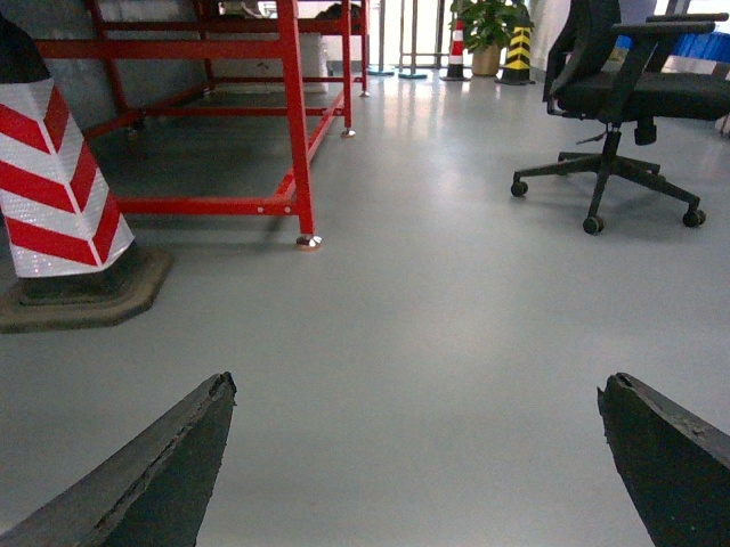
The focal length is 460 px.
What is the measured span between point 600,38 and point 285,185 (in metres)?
1.101

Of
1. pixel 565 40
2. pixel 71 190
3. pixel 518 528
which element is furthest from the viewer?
pixel 565 40

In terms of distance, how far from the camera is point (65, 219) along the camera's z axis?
1025 millimetres

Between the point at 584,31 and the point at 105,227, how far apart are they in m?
1.490

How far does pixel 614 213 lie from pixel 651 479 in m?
1.799

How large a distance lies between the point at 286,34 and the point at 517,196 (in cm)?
108.5

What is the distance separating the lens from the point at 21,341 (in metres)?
1.023

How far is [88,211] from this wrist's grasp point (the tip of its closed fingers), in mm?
1183

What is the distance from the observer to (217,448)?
3.72 inches

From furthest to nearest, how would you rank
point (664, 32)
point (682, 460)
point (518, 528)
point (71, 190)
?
point (664, 32)
point (71, 190)
point (518, 528)
point (682, 460)

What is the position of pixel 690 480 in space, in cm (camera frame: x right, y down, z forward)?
(5.1, 3.2, 7.2)

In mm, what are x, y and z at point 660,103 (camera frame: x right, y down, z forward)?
(848, -528, 1332)

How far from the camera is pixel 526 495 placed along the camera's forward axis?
0.706 meters

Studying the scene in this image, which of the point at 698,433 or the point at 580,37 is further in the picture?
the point at 580,37

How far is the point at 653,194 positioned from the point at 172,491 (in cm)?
214.0

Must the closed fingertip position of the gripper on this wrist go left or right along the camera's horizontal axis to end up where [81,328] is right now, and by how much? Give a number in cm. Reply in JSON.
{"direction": "left", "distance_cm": 69.4}

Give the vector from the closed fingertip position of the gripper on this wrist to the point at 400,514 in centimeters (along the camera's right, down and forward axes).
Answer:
(3.3, 32.8, 58.1)

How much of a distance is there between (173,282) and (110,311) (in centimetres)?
19.6

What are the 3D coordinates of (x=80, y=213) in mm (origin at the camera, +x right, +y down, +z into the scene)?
(-667, -156, 1030)

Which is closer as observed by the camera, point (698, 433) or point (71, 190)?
point (698, 433)

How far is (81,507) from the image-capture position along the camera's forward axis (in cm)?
6.5

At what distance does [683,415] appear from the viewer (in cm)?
7.8

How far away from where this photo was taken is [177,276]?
1269 millimetres

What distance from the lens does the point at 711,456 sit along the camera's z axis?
0.228 feet

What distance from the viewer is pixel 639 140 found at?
5.288ft

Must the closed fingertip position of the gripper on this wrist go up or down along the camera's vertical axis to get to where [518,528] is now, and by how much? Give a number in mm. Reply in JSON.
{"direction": "down", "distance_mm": 339}

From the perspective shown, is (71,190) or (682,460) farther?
(71,190)
